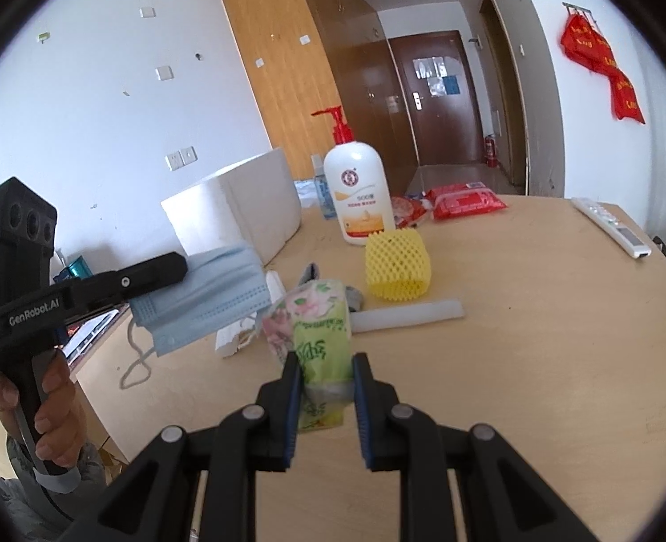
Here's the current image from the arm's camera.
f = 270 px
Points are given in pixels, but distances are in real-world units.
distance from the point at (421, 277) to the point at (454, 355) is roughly 8cm
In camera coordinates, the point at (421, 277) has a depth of 25cm.
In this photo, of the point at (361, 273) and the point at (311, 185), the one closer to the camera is the point at (361, 273).
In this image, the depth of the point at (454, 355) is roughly 20cm.
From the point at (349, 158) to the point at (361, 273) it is 15cm.
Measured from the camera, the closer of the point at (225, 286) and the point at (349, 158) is the point at (225, 286).
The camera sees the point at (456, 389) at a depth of 17cm.
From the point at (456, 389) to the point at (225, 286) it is 17cm.
